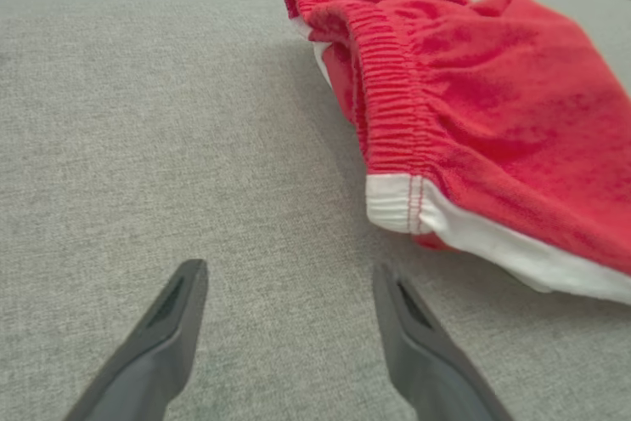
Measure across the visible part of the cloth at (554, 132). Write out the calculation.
True span: about 7.1 cm
Edge pixels: (502, 266), (590, 42)
Span in pixels = sqrt((590 - 502)^2 + (266 - 42)^2) = 241 px
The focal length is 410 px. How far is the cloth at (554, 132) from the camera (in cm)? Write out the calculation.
Distance from the camera = focal length * true span / span in pixels = 410 * 7.1 / 241 = 12.1 cm
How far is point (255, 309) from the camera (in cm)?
14.3
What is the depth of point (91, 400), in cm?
6.7
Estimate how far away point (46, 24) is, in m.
0.250
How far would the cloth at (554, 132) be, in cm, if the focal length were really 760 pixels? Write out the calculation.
Distance from the camera = focal length * true span / span in pixels = 760 * 7.1 / 241 = 22.4 cm
